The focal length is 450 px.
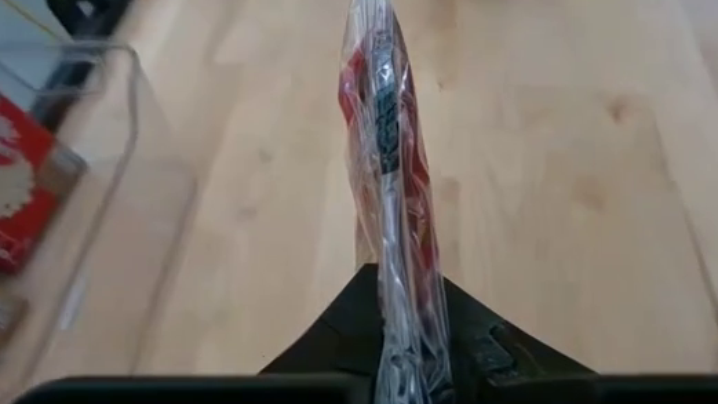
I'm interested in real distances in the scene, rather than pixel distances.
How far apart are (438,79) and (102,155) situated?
286mm

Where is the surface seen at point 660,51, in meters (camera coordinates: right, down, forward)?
(0.240, -0.120, 0.356)

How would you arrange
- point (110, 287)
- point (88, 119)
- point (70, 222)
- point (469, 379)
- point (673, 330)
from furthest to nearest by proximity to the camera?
point (88, 119) → point (70, 222) → point (110, 287) → point (673, 330) → point (469, 379)

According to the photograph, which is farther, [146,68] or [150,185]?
[146,68]

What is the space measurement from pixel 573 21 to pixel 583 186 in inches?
6.84

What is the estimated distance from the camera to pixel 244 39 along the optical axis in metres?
0.43

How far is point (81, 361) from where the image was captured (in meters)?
0.27

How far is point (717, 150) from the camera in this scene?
302mm

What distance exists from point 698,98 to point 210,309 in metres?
0.38

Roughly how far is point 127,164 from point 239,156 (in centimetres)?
9.4

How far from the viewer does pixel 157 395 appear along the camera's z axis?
34 millimetres

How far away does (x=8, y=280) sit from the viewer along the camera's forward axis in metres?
0.31

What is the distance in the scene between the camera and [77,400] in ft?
0.11

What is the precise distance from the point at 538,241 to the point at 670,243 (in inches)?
3.06

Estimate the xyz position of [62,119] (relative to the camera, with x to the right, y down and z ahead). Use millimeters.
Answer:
(-266, -74, 397)

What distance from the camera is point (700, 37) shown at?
0.36 meters

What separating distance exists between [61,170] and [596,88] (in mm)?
417

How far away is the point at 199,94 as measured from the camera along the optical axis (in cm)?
39.6

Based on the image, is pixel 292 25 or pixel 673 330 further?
pixel 292 25

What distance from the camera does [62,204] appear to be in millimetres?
342

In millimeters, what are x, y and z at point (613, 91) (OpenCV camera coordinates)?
(194, -84, 341)

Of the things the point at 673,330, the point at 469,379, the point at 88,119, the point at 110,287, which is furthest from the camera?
the point at 88,119

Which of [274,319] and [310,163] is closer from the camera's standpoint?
[274,319]
